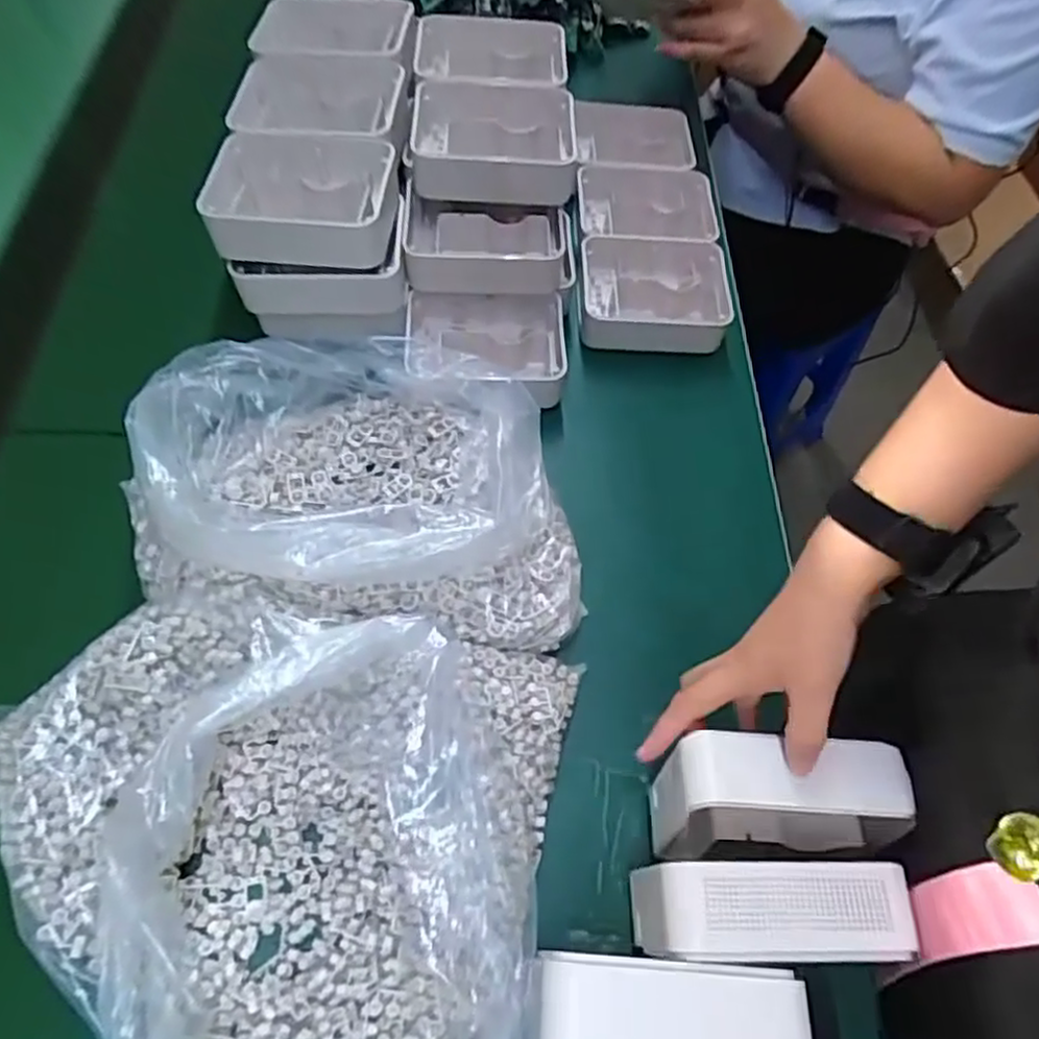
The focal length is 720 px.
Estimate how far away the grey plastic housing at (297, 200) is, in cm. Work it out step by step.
Endpoints: (198, 194), (397, 208)
Actual size ~ 14.6 cm
Size in pixels = sqrt((397 - 198)**2 + (208 - 194)**2) = 199 px
Distance = focal length * actual size / size in pixels = 720 * 14.6 / 199 = 52.8 cm
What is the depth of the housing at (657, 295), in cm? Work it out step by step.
Endpoints: (581, 298), (732, 298)
Actual size ~ 13.4 cm
Size in pixels = 732 - 581 = 151 px
Distance = focal length * actual size / size in pixels = 720 * 13.4 / 151 = 63.9 cm
